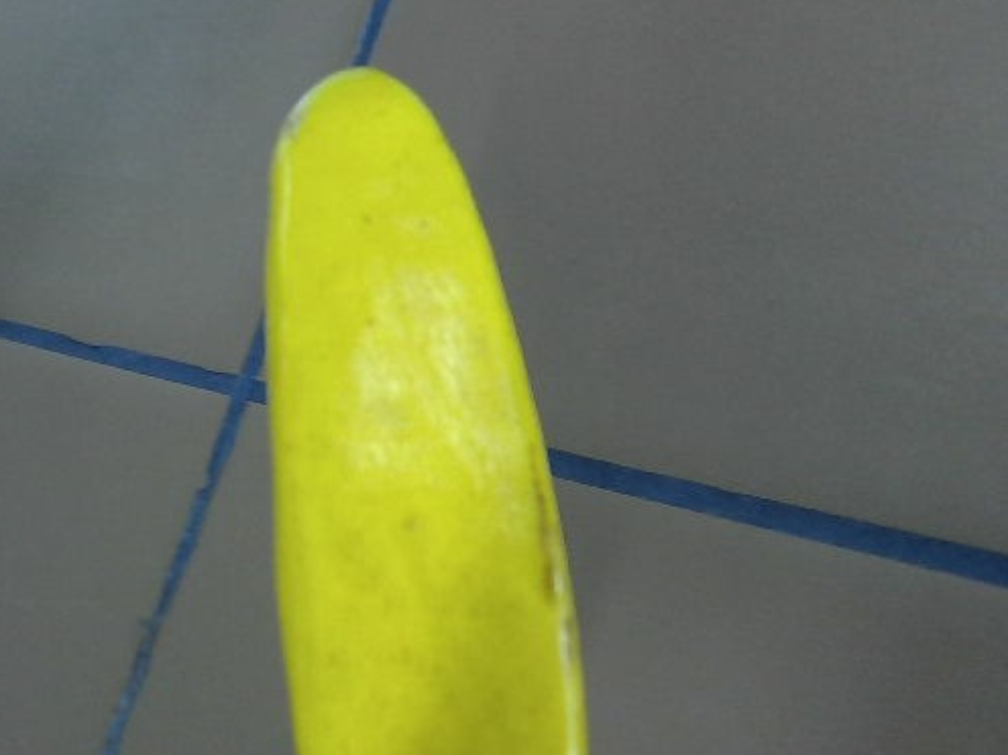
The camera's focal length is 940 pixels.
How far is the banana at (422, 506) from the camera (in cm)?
13.1
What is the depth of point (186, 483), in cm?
41.3
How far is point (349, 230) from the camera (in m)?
0.14
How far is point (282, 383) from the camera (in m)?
0.14
